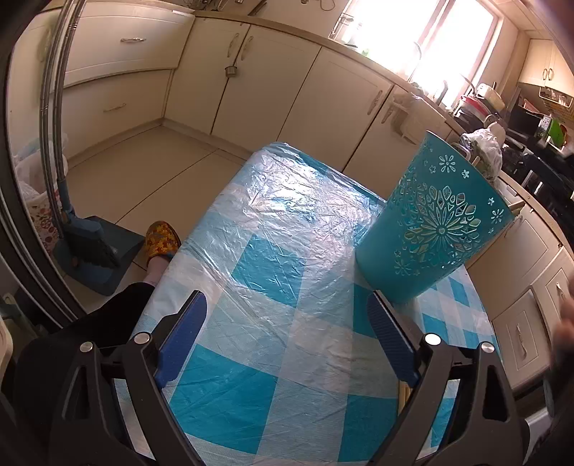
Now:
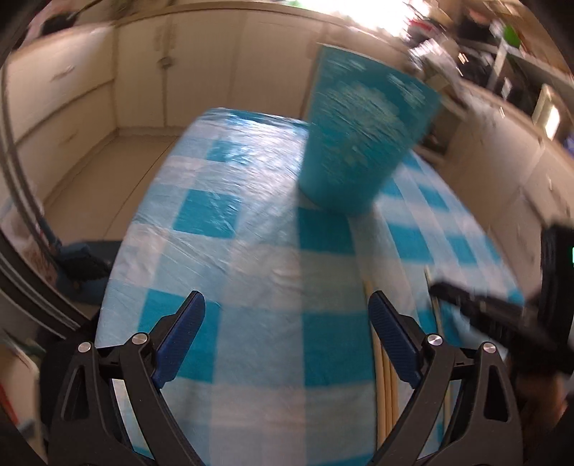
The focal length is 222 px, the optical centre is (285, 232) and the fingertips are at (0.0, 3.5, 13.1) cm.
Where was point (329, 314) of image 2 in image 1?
[369, 398]
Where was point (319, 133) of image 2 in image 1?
[399, 219]
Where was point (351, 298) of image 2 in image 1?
[389, 386]
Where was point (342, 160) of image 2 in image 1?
[413, 253]
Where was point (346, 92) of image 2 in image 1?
[443, 192]
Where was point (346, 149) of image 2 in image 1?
[421, 244]
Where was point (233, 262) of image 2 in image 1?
[293, 334]
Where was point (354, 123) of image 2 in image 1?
[440, 224]
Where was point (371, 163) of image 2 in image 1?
[437, 262]
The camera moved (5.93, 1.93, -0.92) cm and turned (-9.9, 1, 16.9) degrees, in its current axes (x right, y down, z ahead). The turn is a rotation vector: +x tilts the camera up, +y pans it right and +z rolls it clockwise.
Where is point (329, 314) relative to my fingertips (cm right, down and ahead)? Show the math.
Match in image 1: (369, 398)
Lens distortion: too large to triangulate
Depth: about 15.2 cm
Right of the camera: about 3.2 cm
Down from the camera: about 6.0 cm
Offset = (right, down, depth) - fingertips = (3.2, 6.0, 15.2) - (0.0, 3.5, 13.1) = (3.2, 2.5, 2.1) cm
Would closing now pinch that exact spot? no
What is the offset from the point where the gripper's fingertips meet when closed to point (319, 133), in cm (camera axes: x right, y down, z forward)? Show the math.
Match in image 1: (399, 219)
Lens distortion: too large to triangulate
Depth: about 18.7 cm
Right of the camera: about 3.1 cm
Down from the camera: about -9.1 cm
Offset = (right, down, depth) - fingertips = (3.1, -9.1, 18.7) - (0.0, 3.5, 13.1) = (3.1, -12.6, 5.6) cm
Would closing now pinch that exact spot? no
